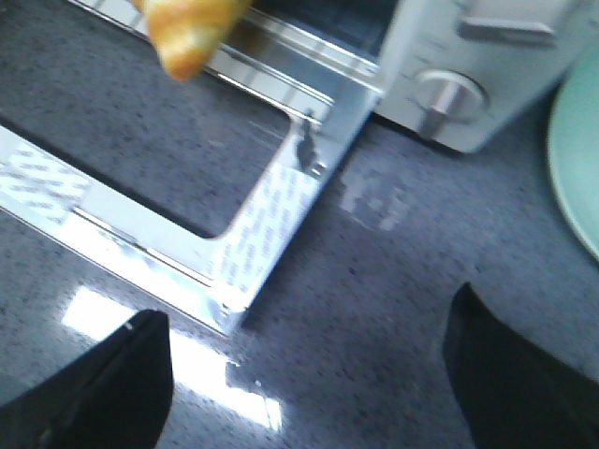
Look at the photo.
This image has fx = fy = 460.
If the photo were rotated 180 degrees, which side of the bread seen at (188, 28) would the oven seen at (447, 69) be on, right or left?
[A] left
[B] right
A
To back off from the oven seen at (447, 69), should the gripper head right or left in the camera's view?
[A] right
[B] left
B
